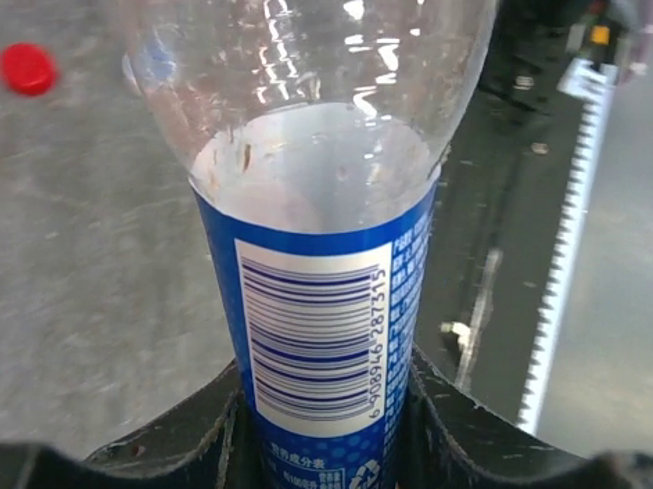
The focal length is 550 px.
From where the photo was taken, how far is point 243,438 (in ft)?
0.26

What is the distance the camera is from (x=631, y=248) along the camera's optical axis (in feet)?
1.42

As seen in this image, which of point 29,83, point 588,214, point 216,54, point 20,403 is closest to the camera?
point 216,54

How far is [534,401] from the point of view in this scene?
380 mm

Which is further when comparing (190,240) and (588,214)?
(588,214)

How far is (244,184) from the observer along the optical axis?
0.07m

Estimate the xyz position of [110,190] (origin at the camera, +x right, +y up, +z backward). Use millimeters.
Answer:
(-137, 34, -351)

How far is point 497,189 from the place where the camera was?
0.41 metres

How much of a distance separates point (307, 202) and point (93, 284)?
0.30 metres

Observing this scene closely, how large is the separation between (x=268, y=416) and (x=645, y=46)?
524 mm

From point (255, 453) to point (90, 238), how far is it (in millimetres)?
303

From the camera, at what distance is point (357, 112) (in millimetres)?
69

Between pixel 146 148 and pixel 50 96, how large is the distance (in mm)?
67

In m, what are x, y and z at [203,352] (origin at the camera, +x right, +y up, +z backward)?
(-0.077, -0.068, -0.340)

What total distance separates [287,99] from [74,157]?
0.32m

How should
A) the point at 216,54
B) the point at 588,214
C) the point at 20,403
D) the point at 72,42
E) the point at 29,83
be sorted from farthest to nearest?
the point at 588,214 > the point at 72,42 > the point at 29,83 > the point at 20,403 > the point at 216,54

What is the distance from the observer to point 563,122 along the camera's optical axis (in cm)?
44.4

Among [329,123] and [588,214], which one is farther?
[588,214]

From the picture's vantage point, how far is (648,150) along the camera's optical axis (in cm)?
45.9

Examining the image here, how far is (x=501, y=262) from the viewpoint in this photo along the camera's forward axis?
1.314ft

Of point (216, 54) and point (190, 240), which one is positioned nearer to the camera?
point (216, 54)

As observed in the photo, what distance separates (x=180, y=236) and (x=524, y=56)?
303 mm

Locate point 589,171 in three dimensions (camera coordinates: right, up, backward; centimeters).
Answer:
(21.5, 6.0, -44.0)
